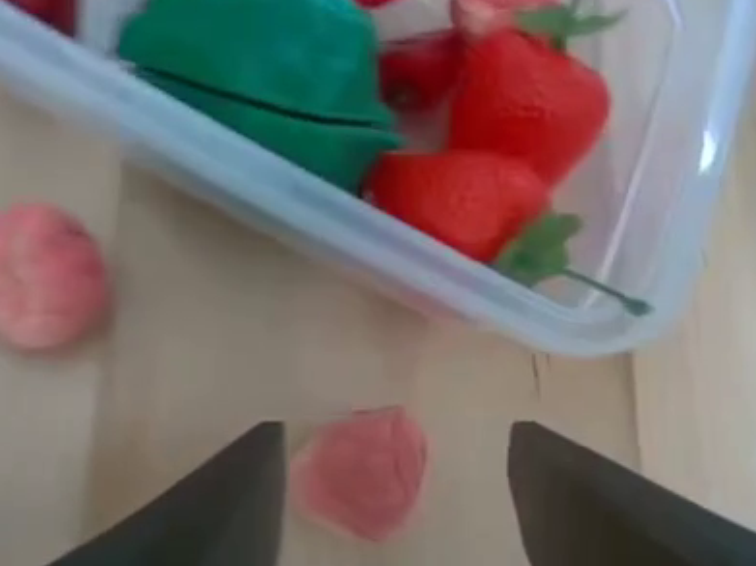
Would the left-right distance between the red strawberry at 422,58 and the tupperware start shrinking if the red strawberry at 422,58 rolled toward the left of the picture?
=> no
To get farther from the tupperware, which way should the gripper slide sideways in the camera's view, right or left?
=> left
